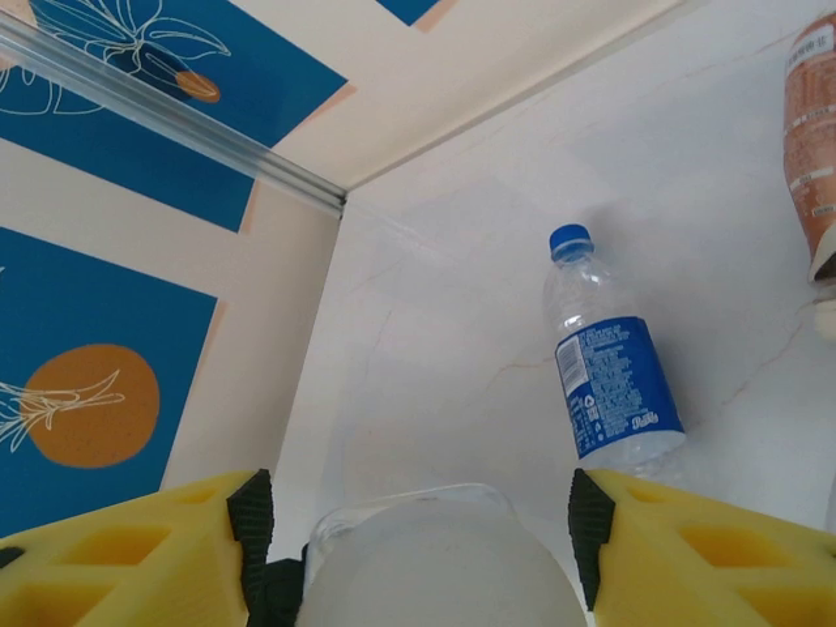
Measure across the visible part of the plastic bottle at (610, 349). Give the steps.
Actual span ≈ 5.8 cm
Edges: (557, 363), (651, 340)
Span in pixels = √((651 − 557)² + (363 − 340)²) = 97 px
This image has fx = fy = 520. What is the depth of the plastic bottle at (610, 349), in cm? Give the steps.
Distance = focal length × actual span ÷ span in pixels = 520 × 5.8 ÷ 97 = 31.1 cm
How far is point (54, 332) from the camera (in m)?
0.645
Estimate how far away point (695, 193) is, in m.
0.351
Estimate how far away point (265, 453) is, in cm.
79.3
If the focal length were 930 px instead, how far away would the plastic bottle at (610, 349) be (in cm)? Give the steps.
Distance = focal length × actual span ÷ span in pixels = 930 × 5.8 ÷ 97 = 55.6 cm
